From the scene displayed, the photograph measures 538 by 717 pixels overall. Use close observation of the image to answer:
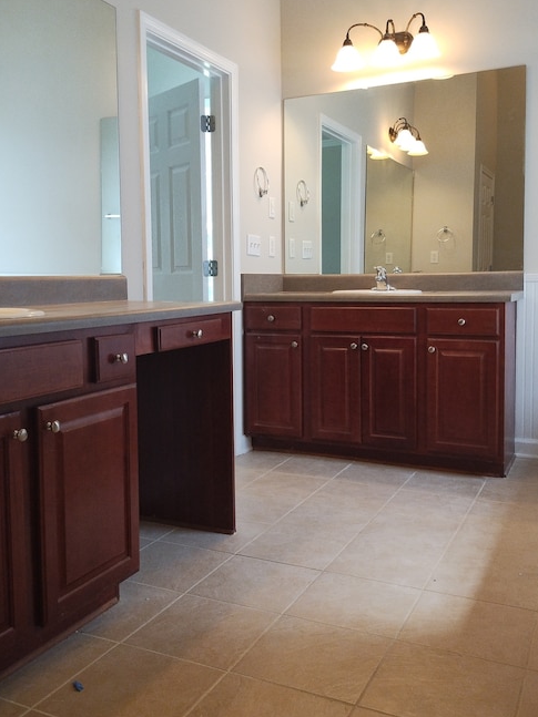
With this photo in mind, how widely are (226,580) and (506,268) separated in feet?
7.07

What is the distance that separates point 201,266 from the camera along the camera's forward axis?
11.3 feet

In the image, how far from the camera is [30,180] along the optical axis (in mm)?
2193

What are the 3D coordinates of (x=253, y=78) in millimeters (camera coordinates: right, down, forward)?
(-81, -1463, 3564)

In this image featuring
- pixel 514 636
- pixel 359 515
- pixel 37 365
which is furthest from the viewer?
pixel 359 515

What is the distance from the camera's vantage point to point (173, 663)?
64.9 inches

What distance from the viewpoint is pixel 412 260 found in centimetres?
361

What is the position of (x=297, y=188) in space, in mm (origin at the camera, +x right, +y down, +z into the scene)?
(161, -951, 3865)

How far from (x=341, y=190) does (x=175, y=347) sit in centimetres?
204

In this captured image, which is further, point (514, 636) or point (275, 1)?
point (275, 1)

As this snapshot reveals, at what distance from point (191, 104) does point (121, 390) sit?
81.3 inches

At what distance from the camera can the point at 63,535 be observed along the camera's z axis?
1608mm

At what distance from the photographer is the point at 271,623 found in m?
1.83

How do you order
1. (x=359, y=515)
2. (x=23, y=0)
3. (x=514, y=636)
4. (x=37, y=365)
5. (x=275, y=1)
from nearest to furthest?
(x=37, y=365), (x=514, y=636), (x=23, y=0), (x=359, y=515), (x=275, y=1)

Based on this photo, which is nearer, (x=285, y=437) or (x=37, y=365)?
(x=37, y=365)

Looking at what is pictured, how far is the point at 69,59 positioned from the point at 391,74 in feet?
6.16

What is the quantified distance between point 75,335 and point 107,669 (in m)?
0.77

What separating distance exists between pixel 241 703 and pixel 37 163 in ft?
5.55

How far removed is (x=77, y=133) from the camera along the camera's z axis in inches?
93.6

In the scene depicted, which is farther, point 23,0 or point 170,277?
point 170,277

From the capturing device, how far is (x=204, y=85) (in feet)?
10.9

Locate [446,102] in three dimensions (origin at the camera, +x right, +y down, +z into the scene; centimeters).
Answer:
(89, -128, 346)

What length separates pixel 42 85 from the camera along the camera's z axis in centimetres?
222
